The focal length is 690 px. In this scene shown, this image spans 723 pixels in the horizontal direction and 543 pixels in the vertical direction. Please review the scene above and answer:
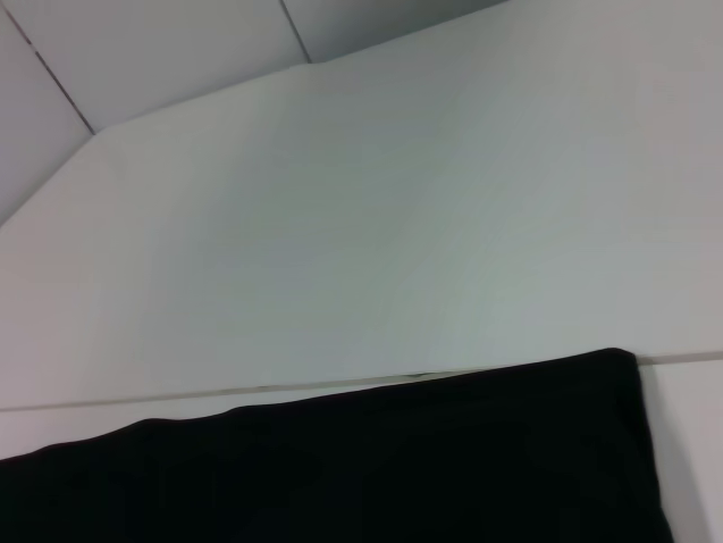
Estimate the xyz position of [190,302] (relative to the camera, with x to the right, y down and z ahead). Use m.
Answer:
(-0.148, 0.027, 0.598)

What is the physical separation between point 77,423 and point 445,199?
1.090 ft

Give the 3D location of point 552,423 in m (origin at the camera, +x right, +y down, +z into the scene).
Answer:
(0.094, 0.075, 0.341)

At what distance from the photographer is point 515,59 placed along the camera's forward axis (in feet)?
2.314

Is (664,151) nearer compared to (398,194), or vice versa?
(664,151)

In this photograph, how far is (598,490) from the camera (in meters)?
0.305

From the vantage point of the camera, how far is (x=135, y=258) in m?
0.717

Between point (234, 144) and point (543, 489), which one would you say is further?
point (234, 144)

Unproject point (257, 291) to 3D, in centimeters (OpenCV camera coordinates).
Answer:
(-8.6, 1.6, 56.7)

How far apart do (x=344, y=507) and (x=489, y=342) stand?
0.422ft

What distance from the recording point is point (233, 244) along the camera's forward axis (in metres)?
0.648

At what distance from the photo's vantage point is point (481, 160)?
1.898 ft

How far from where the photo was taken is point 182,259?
0.670m

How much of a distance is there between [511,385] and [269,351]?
0.192 meters

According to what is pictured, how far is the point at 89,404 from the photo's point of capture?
0.540 metres

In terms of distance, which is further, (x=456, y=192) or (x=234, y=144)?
(x=234, y=144)

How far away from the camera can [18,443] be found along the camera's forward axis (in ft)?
1.769

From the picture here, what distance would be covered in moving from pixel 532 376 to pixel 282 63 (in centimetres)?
75.1

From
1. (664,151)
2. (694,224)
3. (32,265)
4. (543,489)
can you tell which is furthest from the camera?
(32,265)

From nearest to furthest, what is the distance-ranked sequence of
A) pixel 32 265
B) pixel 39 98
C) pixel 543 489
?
pixel 543 489 < pixel 32 265 < pixel 39 98

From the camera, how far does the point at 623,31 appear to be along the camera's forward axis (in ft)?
2.145

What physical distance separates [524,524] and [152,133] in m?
0.879

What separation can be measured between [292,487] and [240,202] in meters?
0.396
